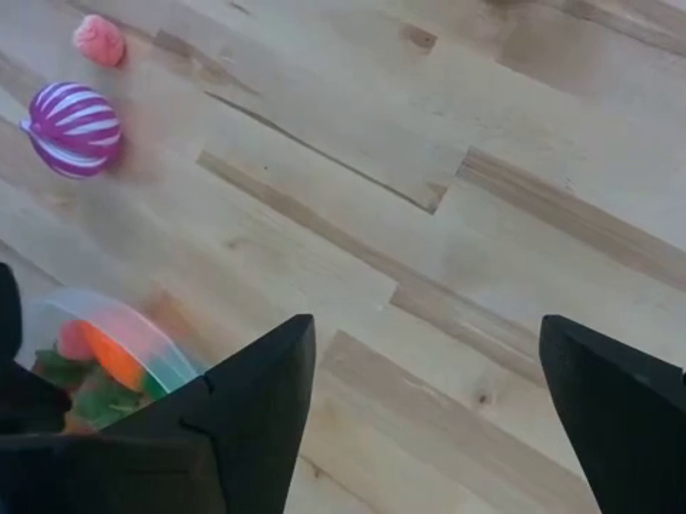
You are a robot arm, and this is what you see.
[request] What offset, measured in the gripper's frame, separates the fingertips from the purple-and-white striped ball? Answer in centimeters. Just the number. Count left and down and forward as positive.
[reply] (20.7, -2.9, 19.2)
